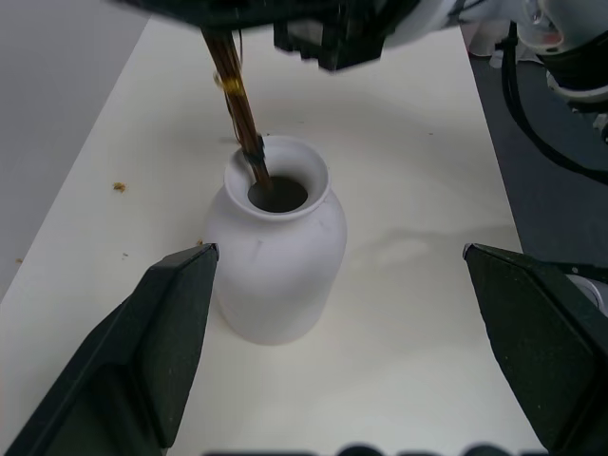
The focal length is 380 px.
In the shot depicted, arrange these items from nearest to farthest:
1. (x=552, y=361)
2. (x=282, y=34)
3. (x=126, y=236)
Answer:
(x=552, y=361), (x=282, y=34), (x=126, y=236)

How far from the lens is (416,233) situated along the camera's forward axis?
12.52 inches

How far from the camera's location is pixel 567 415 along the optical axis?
0.213 ft

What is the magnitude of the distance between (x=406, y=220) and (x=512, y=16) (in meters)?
0.163

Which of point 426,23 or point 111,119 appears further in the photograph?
point 111,119

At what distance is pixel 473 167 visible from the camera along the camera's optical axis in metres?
0.360

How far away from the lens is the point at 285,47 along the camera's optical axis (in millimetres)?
153

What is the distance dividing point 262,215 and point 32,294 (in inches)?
8.92

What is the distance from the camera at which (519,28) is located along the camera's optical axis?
22.2cm

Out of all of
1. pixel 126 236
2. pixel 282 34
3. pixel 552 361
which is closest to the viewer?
pixel 552 361

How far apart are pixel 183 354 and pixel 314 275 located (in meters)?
0.116

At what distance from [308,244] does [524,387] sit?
0.369ft

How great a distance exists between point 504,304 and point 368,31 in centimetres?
10.4

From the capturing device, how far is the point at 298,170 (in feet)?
0.582

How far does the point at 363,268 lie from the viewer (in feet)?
0.979

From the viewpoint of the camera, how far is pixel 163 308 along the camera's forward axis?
0.223 ft

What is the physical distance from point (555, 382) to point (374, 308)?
21.7 centimetres

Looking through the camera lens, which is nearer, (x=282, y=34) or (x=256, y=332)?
(x=282, y=34)

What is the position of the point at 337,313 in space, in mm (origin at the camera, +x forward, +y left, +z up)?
(278, -25, -62)

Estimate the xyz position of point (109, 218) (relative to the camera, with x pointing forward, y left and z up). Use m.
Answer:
(0.311, 0.163, 0.009)

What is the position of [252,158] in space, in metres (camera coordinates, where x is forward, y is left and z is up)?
(0.160, 0.022, 0.030)

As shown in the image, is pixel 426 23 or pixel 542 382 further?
pixel 426 23

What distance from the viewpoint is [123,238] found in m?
0.302
